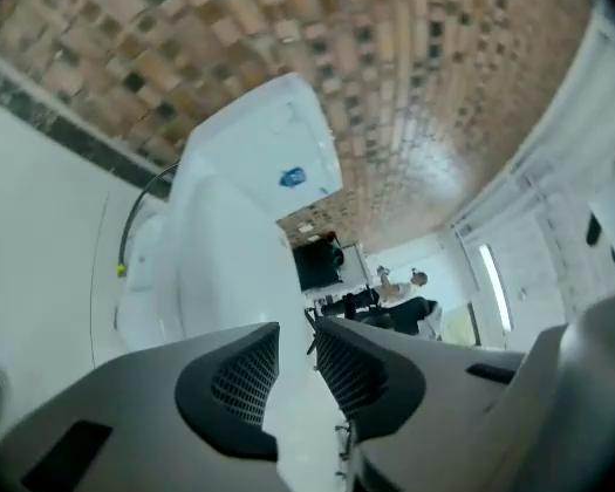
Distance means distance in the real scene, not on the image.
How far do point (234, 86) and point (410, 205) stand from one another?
1.549 meters

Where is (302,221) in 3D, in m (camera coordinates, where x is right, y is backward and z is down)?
(-0.031, -1.195, -0.164)

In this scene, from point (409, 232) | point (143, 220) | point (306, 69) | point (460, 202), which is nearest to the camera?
point (306, 69)

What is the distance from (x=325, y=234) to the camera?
1.535 meters

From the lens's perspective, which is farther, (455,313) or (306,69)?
(455,313)

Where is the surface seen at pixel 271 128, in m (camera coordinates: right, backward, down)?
(-0.072, -0.311, -0.240)

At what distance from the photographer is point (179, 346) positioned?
68 millimetres

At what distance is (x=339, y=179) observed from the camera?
1.700 ft

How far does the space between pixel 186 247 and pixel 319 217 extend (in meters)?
1.016

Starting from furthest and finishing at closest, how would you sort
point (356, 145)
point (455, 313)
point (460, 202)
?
point (455, 313)
point (460, 202)
point (356, 145)

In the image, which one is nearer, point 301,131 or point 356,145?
point 301,131

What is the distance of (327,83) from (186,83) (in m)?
0.373

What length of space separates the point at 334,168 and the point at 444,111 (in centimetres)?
61.5

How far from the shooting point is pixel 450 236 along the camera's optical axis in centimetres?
287.4

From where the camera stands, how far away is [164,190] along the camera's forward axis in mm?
539

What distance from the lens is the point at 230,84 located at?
0.315 metres

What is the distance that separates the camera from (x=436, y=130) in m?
0.622

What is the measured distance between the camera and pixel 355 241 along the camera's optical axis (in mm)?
2050

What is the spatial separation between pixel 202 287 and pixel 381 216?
1525mm

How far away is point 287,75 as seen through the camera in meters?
0.319

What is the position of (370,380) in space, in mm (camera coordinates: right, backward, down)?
(29, -68, 61)

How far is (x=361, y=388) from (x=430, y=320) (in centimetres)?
150.5

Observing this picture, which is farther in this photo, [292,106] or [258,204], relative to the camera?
[258,204]
